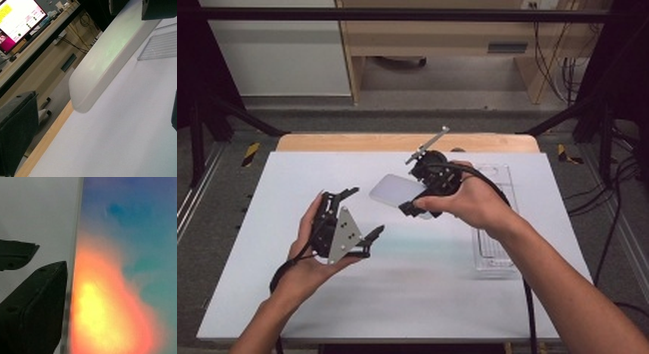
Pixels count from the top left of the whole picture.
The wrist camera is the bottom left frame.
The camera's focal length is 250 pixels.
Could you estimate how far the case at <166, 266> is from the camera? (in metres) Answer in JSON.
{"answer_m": 0.082}
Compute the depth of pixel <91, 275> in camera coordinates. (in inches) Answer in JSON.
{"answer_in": 3.4}
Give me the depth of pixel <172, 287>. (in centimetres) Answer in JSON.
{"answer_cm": 7.8}
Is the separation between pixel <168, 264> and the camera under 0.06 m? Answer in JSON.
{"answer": false}
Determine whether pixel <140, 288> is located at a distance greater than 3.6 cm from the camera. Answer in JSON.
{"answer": true}
